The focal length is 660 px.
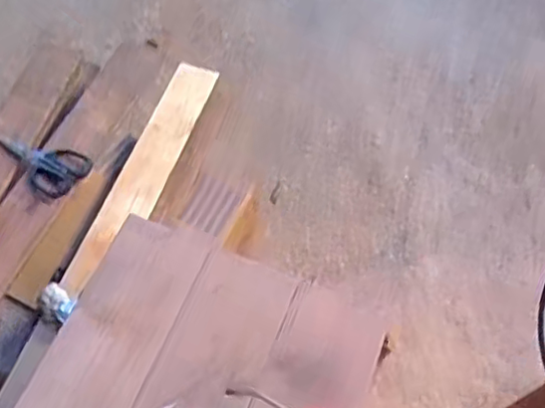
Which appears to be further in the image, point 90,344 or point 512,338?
point 512,338

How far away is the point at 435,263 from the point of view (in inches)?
63.80

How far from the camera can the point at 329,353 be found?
58.69 inches

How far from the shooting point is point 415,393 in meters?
1.476

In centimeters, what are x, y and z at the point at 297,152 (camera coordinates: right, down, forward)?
(7.0, -14.5, 186.1)

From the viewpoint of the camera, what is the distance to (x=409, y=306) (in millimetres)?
1568

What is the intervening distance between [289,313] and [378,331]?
28.18 inches

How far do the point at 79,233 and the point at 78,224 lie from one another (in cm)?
4.4

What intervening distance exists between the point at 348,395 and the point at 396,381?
0.371 ft

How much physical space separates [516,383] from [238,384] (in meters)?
0.960

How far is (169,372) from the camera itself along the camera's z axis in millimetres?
767

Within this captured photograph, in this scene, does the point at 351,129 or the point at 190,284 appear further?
the point at 351,129

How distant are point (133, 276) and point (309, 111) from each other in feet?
3.766

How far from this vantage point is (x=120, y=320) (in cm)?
79.6

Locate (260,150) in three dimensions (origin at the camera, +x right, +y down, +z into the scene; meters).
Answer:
(-0.033, -0.146, 1.801)

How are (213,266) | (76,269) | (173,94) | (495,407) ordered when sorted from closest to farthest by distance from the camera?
(213,266) < (76,269) < (173,94) < (495,407)

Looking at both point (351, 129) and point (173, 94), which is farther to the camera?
point (351, 129)

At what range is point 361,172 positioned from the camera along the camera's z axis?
1750mm

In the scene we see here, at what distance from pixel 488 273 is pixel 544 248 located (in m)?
0.179

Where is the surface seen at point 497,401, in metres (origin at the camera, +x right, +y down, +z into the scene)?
(0.500, 0.440, 1.480)

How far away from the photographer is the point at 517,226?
1.692m

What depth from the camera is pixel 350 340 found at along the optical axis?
1.510 meters

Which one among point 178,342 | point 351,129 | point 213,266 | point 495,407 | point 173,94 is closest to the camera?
point 178,342
